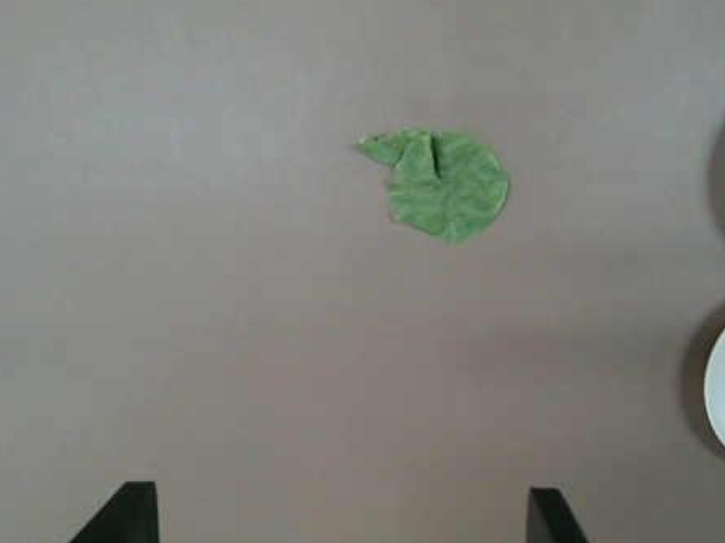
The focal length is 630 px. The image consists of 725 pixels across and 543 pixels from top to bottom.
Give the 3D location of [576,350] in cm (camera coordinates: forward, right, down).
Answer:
(62.5, 21.6, 8.0)

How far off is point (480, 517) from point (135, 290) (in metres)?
0.43

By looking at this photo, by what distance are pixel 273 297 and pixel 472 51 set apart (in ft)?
1.01

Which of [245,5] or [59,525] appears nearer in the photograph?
[245,5]

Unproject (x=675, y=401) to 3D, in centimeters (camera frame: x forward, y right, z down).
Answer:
(62.6, 31.9, 13.2)

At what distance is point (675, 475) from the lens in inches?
25.10

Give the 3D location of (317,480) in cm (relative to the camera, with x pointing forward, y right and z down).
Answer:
(66.2, -4.8, 22.1)

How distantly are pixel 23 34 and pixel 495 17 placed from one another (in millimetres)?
450

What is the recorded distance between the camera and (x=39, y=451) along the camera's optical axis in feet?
2.22

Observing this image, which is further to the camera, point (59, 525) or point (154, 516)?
point (59, 525)

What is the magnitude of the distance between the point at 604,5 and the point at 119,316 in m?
0.56

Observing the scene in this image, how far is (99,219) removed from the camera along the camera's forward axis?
63.5 cm

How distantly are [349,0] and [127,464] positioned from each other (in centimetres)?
52.4

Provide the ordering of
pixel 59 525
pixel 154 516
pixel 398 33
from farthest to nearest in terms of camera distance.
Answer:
pixel 59 525, pixel 398 33, pixel 154 516

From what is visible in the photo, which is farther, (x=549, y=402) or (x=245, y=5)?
(x=549, y=402)

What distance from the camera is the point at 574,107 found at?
1.939 ft

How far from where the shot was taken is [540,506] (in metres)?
0.14

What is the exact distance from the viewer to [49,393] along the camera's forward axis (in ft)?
2.18

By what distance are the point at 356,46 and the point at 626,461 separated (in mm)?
498

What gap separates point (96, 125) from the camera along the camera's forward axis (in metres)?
0.62

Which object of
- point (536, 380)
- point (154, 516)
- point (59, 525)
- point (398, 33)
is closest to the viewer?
point (154, 516)

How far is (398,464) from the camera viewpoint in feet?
2.15

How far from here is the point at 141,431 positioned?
0.67 meters
